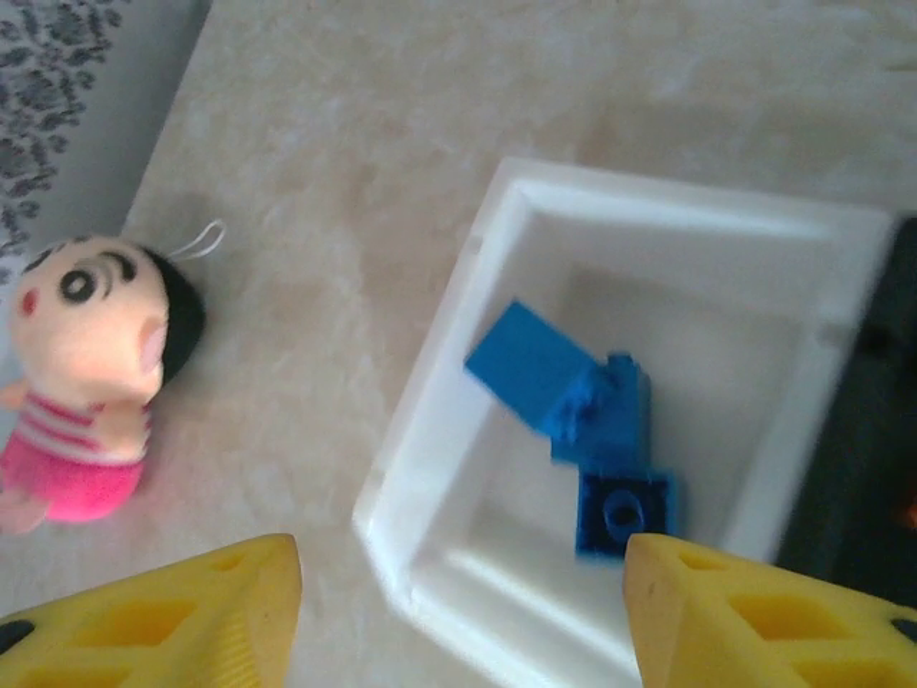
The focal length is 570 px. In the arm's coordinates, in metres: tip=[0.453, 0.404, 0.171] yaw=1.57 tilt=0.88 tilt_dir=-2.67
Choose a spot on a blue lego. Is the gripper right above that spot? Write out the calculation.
Blue lego: at (622, 505)
Spot straight below the gripper: (621, 546)
Error right in the picture ~ 0.001 m
Error up in the picture ~ 0.014 m
Picture right, in the arm's axes = (cos(yaw), sin(yaw)) = (cos(1.57), sin(1.57)) = (0.001, 1.000)
Picture up, in the arm's axes = (-sin(yaw), cos(yaw)) = (-1.000, 0.001)
Move = error right * picture right + error up * picture up = 0.001 * (0.001, 1.000) + 0.014 * (-1.000, 0.001) = (-0.014, 0.001) m
Target = tip + move = (0.453, 0.404) + (-0.014, 0.001) = (0.439, 0.405) m
Length of the move = sqrt((-0.014)**2 + 0.001**2) = 0.014 m
Lined up (within 0.02 m)? 0.014 < 0.02, so yes
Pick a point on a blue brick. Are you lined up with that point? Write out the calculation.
Blue brick: at (526, 361)
Spot straight below the gripper: (621, 546)
Error right in the picture ~ -0.022 m
Error up in the picture ~ 0.061 m
Picture right, in the arm's axes = (cos(yaw), sin(yaw)) = (cos(1.57), sin(1.57)) = (0.001, 1.000)
Picture up, in the arm's axes = (-sin(yaw), cos(yaw)) = (-1.000, 0.001)
Move = error right * picture right + error up * picture up = -0.022 * (0.001, 1.000) + 0.061 * (-1.000, 0.001) = (-0.061, -0.022) m
Target = tip + move = (0.453, 0.404) + (-0.061, -0.022) = (0.392, 0.382) m
Length of the move = sqrt((-0.061)**2 + (-0.022)**2) = 0.065 m
Lined up (within 0.02 m)? 0.065 >= 0.02, so no
